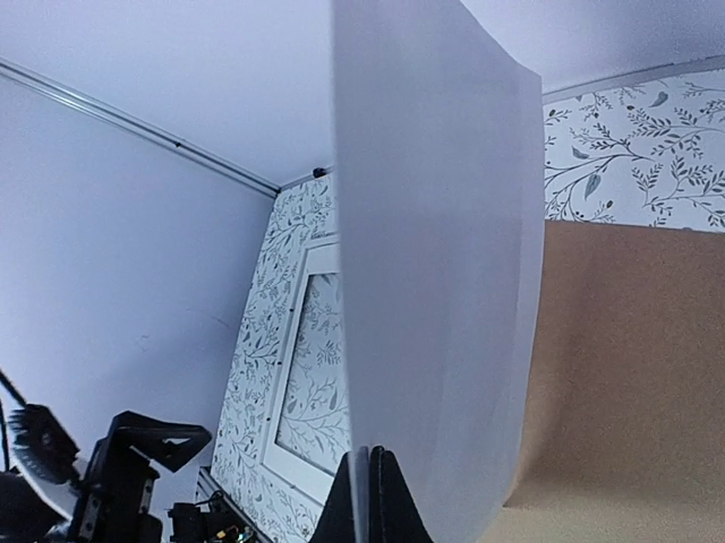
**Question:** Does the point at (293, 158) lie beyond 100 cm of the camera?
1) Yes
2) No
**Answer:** 2

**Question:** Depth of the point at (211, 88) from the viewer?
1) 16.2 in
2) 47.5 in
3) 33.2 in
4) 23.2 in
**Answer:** 4

